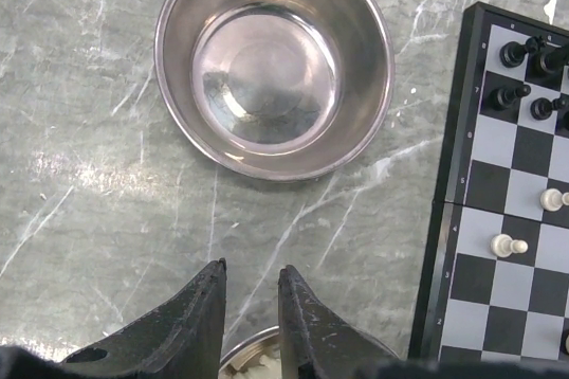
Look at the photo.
Looking at this photo directly, which side of the picture is the white pawn at (553, 199) on, left or right?
=> right
If this photo were flipped vertically, which side would the small cream pawn at (503, 246) be on, right or left?
=> right
Quick one, camera's view: which side of the small cream pawn at (503, 246) is closer to the gripper, right or left?
=> left
